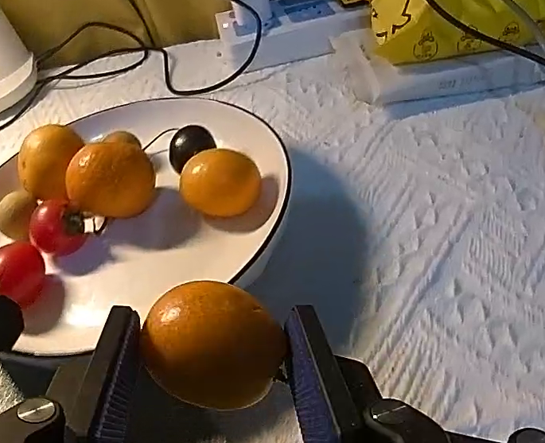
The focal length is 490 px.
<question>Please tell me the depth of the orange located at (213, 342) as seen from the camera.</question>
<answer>11.0cm</answer>
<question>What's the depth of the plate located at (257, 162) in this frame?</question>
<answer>23.9cm</answer>
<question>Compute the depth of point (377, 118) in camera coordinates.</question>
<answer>27.8cm</answer>
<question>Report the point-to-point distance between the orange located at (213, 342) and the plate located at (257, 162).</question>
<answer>14.1cm</answer>
